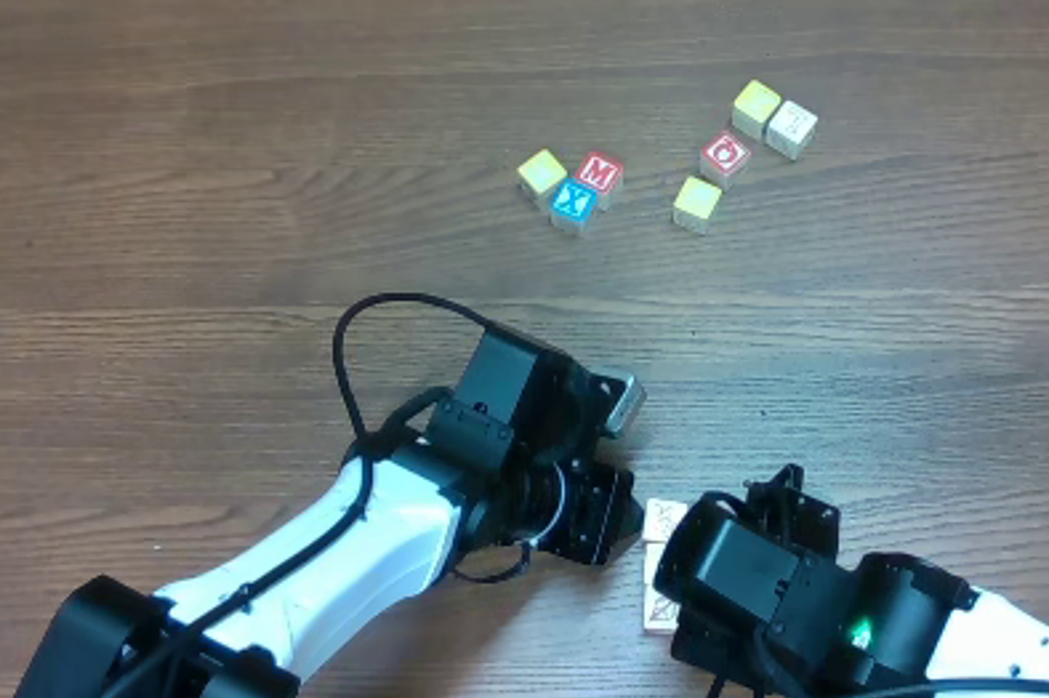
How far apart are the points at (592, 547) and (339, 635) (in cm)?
25.7
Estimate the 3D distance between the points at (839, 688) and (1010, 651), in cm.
8.6
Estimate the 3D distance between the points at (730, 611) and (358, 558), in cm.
19.9
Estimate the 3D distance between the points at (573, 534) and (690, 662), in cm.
11.8
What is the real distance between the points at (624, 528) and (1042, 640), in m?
0.383
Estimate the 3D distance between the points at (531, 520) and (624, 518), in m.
0.129
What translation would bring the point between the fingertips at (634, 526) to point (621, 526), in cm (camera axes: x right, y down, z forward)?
-1.0, -0.1, -0.9
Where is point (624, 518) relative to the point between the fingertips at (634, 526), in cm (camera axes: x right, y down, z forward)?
-0.8, -0.8, -1.4
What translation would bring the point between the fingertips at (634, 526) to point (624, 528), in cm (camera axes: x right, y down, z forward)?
-0.8, -0.1, -1.7
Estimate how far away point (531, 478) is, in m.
0.751
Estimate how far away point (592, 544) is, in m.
0.776
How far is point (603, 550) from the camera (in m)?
0.772
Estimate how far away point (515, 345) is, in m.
0.700
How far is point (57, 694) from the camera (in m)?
0.443
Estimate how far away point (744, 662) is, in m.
0.712
